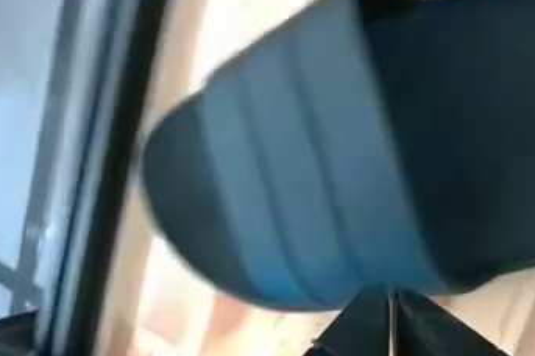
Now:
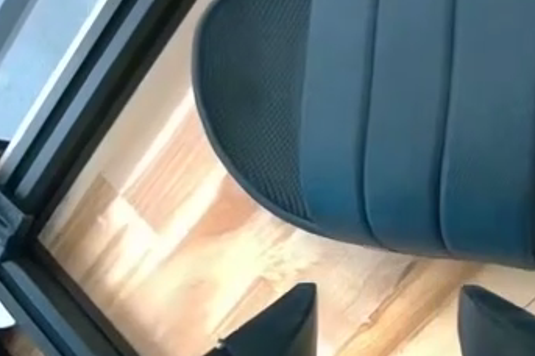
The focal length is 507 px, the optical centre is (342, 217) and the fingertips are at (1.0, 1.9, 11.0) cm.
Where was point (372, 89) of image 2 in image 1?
[271, 181]
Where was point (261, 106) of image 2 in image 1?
[210, 216]
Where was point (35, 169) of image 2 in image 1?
[61, 329]
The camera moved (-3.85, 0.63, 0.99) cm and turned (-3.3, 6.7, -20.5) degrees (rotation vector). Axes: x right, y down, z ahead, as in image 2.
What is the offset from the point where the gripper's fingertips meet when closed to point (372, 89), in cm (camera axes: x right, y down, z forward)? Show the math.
In image 1: (271, 181)
Lens distortion: small
With the camera's turn undone = (271, 181) rotated by (3.3, -6.7, 20.5) degrees = (233, 117)
Parallax in x = 233 - 372 = -139 px
Pixels from centre = 233 - 342 = -109 px
Depth = (focal length * move right - pixels from centre * move ahead) / parallax = (507 * (-3.85) - (-109) * 0.99) / (-139) = (-1951.95 - (-107.91)) / (-139) = -1844.04 / (-139) = 13.3 cm
Right of the camera = (x - centre x) * depth / focal length = (372 - 342) * 13.3 / 507 = 0.8 cm
Down from the camera = (y - centre y) * depth / focal length = (89 - 217) * 13.3 / 507 = -3.4 cm
From the fingertips = (right, down, depth) - fingertips = (0.8, -3.4, 13.3) - (1.0, 1.9, 11.0) = (-0.2, -5.3, 2.3) cm
If I closed now, would that point be between the fingertips? no
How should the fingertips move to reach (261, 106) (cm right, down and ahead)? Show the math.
In image 1: (210, 216)
Lens distortion: small
With the camera's turn undone = (210, 216) rotated by (3.3, -6.7, 20.5) degrees = (159, 128)
Parallax in x = 159 - 261 = -102 px
Pixels from centre = 159 - 342 = -183 px
Depth = (focal length * move right - pixels from centre * move ahead) / parallax = (507 * (-3.85) - (-183) * 0.99) / (-102) = (-1951.95 - (-181.17)) / (-102) = -1770.78 / (-102) = 17.4 cm
Right of the camera = (x - centre x) * depth / focal length = (261 - 342) * 17.4 / 507 = -2.8 cm
Down from the camera = (y - centre y) * depth / focal length = (106 - 217) * 17.4 / 507 = -3.8 cm
From the fingertips = (right, down, depth) - fingertips = (-2.8, -3.8, 17.4) - (1.0, 1.9, 11.0) = (-3.8, -5.7, 6.4) cm
If I closed now, would that point be between the fingertips? no
